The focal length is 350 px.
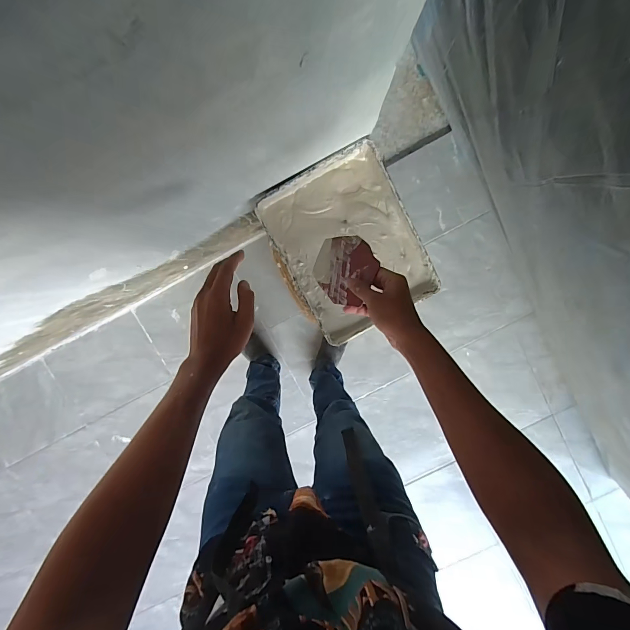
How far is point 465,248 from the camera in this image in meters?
1.209

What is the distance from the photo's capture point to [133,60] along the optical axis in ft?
0.767

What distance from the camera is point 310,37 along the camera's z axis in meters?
0.304

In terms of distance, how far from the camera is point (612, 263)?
0.494 metres

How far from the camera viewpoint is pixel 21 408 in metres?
1.291

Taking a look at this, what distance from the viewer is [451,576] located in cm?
115.6

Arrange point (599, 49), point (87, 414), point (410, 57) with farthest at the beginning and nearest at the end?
point (87, 414) → point (410, 57) → point (599, 49)

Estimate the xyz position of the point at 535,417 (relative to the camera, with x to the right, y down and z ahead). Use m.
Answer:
(0.838, 0.390, 1.320)

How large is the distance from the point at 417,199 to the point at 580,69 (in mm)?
800

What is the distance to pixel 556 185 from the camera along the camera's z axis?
57.8 cm

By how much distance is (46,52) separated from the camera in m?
0.200

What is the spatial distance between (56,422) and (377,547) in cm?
135.5

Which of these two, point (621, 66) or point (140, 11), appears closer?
point (140, 11)

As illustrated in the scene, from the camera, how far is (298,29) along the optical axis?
11.25 inches

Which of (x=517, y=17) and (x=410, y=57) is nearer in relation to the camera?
(x=517, y=17)

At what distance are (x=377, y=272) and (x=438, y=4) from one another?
0.725m

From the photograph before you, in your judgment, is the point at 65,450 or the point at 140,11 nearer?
the point at 140,11

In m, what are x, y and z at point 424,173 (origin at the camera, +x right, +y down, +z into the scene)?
(0.375, -0.484, 1.184)

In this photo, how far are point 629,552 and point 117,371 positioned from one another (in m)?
2.026

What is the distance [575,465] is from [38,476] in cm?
208.9

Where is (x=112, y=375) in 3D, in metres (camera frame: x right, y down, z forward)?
(-0.760, 0.226, 1.299)

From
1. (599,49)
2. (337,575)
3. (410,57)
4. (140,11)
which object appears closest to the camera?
(140,11)

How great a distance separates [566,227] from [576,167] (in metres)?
0.116
